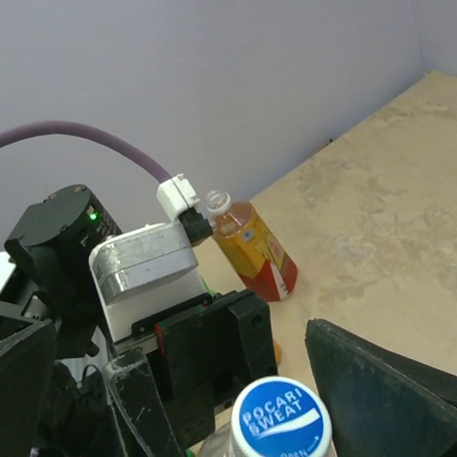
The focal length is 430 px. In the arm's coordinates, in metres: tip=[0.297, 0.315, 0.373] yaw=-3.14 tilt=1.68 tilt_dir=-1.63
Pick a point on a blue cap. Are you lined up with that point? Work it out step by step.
Blue cap: pixel (280, 416)
Where the gripper would land if lowered vertically: below the image
Error right in the image ≈ 0.022 m
Error up in the image ≈ -0.028 m, after correcting for the viewing angle (in raw pixels, the point is above the landing spot)
Image right, in the arm's axes = (cos(yaw), sin(yaw)) = (cos(-3.14), sin(-3.14)) = (-1.000, -0.002)
Image up, in the arm's axes = (-sin(yaw), cos(yaw)) = (0.002, -1.000)
Move = error right × image right + error up × image up = 0.022 × (-1.000, -0.002) + (-0.028) × (0.002, -1.000) = (-0.022, 0.028) m
New position = tip + move = (0.297, 0.315) + (-0.022, 0.028) = (0.275, 0.343) m
Length of the move = √((-0.022)² + 0.028²) = 0.036 m
Lined up (within 0.02 m)? 0.036 ≥ 0.02, so no
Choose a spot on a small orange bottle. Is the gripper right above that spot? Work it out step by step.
Small orange bottle: pixel (262, 264)
Where the gripper would land if lowered vertically: below the image
Error right in the image ≈ -0.038 m
Error up in the image ≈ 0.322 m
Image right, in the arm's axes = (cos(yaw), sin(yaw)) = (cos(-3.14), sin(-3.14)) = (-1.000, -0.002)
Image up, in the arm's axes = (-sin(yaw), cos(yaw)) = (0.002, -1.000)
Move = error right × image right + error up × image up = -0.038 × (-1.000, -0.002) + 0.322 × (0.002, -1.000) = (0.039, -0.322) m
New position = tip + move = (0.297, 0.315) + (0.039, -0.322) = (0.336, -0.007) m
Length of the move = √(0.039² + (-0.322)²) = 0.324 m
Lined up (within 0.02 m)? 0.324 ≥ 0.02, so no
